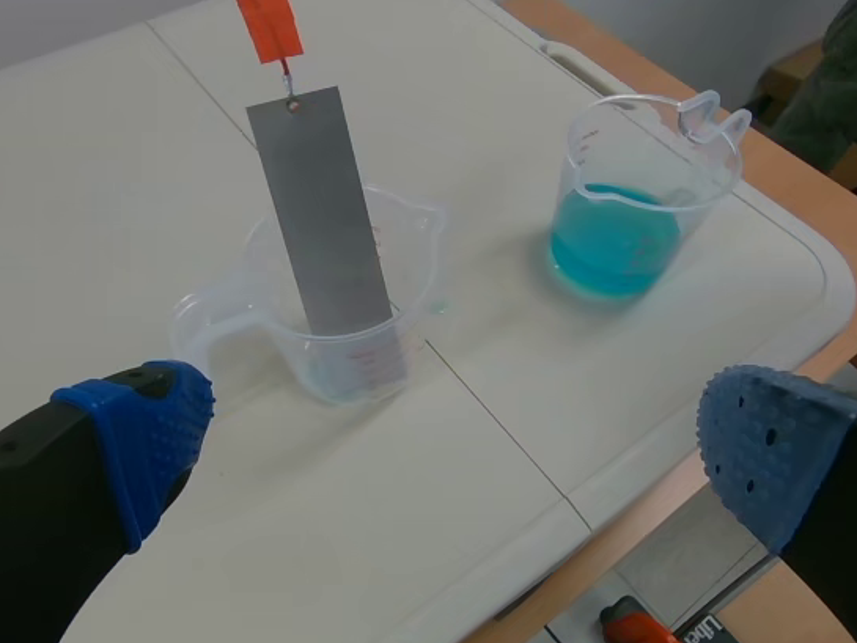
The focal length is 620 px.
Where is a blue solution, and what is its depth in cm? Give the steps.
Location: (610, 247)
Endpoints: (550, 235), (668, 262)
Size in the image = √((668 − 550)² + (262 − 235)²) = 121 px
Real size ≈ 7.1 cm
Depth = focal length × real size ÷ size in the image = 620 × 7.1 ÷ 121 = 36.4 cm
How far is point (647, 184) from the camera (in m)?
0.390
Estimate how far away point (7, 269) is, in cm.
38.8
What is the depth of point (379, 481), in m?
0.322
